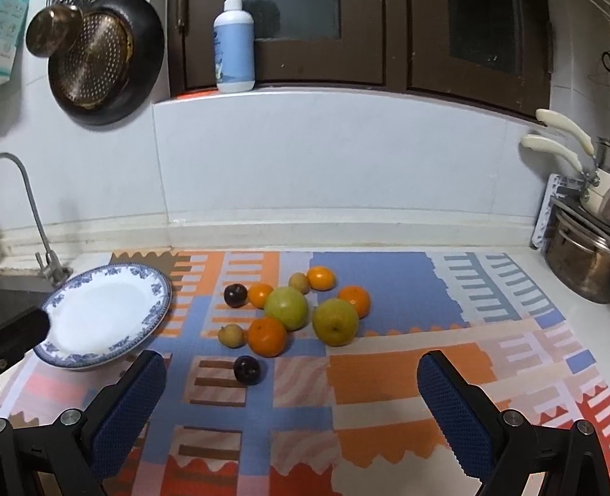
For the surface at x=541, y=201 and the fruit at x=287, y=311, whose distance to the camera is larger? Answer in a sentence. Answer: Seen from the camera, of the surface at x=541, y=201 and the fruit at x=287, y=311 the further one is the surface at x=541, y=201.
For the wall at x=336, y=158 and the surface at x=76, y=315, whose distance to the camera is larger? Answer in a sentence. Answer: Seen from the camera, of the wall at x=336, y=158 and the surface at x=76, y=315 the further one is the wall at x=336, y=158.
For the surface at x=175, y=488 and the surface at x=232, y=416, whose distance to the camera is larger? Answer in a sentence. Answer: Seen from the camera, of the surface at x=175, y=488 and the surface at x=232, y=416 the further one is the surface at x=232, y=416.
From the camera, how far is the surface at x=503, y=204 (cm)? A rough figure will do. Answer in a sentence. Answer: Measured from the camera, the surface at x=503, y=204 is 50 centimetres away.
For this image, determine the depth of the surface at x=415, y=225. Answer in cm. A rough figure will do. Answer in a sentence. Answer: From the lens, the surface at x=415, y=225 is about 50 centimetres away.
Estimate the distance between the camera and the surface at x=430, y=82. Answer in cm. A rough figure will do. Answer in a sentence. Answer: The distance from the camera to the surface at x=430, y=82 is 45 centimetres.
